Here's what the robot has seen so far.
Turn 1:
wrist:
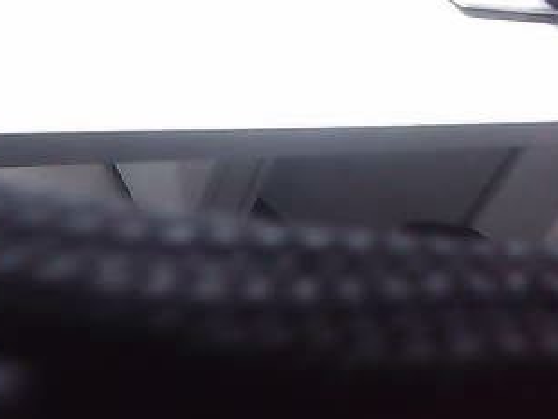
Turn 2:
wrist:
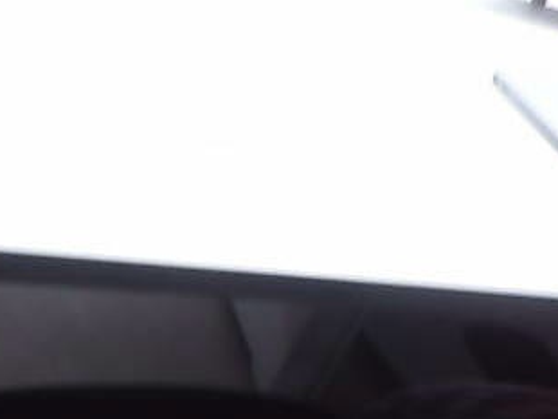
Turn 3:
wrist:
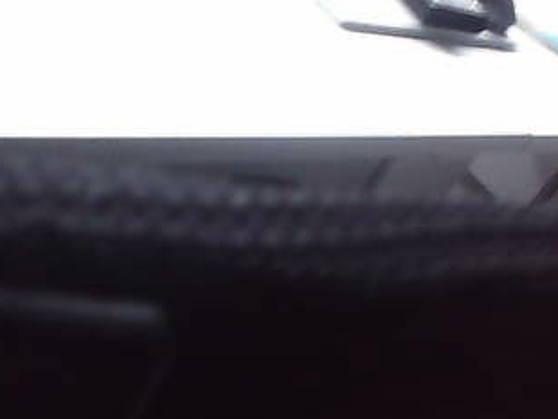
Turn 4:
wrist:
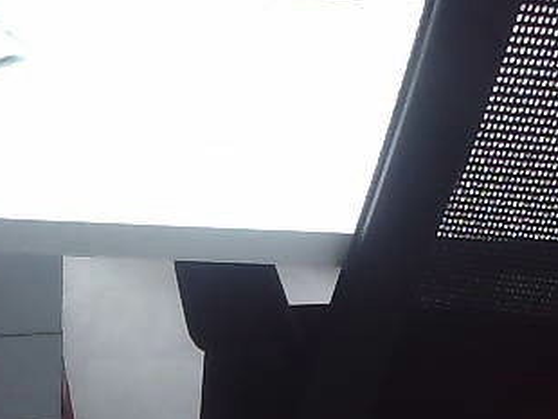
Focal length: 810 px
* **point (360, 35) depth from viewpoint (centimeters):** 90.7
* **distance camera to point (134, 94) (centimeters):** 66.8
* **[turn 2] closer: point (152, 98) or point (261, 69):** point (152, 98)
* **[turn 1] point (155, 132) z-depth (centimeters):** 47.1
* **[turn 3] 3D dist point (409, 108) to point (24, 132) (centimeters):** 38.2
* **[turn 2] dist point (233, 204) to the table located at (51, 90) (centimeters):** 16.0
